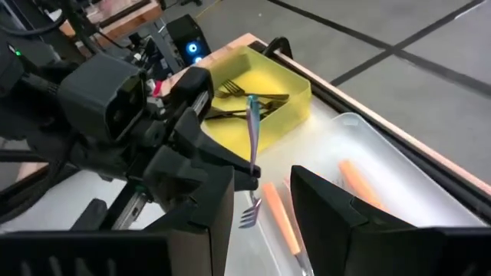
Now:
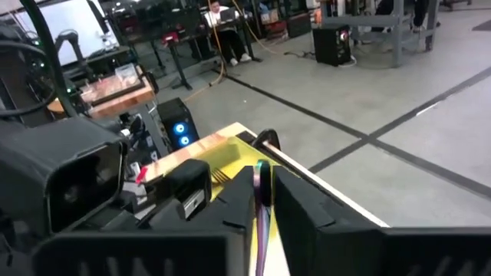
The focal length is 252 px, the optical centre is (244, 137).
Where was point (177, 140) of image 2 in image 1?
[191, 61]
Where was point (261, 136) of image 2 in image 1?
[272, 44]
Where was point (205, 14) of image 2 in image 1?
out of view
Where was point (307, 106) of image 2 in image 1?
[328, 16]
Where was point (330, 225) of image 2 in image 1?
on the gripper
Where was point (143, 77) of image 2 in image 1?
out of view
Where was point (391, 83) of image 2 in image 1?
out of view
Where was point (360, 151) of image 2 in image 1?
[383, 63]
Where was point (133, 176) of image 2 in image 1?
[150, 91]
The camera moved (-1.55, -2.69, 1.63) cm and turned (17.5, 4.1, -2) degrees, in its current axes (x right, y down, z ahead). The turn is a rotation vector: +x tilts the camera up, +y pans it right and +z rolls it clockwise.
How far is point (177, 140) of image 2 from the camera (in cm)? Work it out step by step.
In image 1: (191, 61)
Lens distortion: small
Without the rotation = (191, 61) rotated by (-17.5, -4.1, 2) degrees = (176, 138)
Disparity in y = 138 - 140 = -2 px, too small to triangulate
Depth ≈ 222.3 cm
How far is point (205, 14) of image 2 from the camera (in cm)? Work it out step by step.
In image 1: out of view, so can't triangulate
Depth ≈ 410.1 cm
